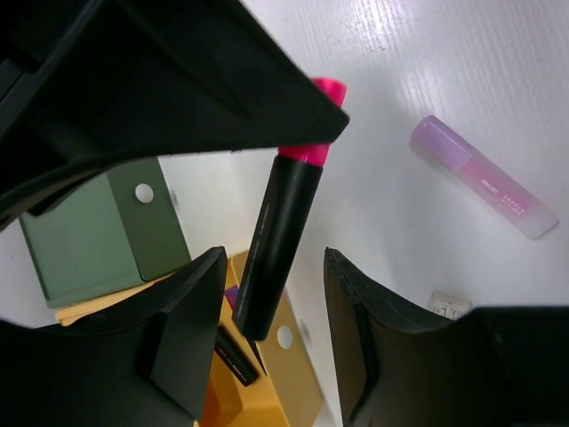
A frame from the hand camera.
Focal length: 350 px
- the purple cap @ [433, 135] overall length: 5 centimeters.
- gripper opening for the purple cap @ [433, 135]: 2 centimeters.
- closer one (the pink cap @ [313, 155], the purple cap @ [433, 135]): The pink cap.
